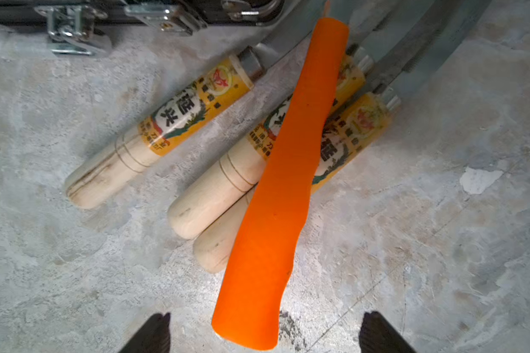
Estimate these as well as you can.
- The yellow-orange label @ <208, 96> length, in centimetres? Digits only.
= 6.6
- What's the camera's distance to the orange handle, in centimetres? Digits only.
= 13.2
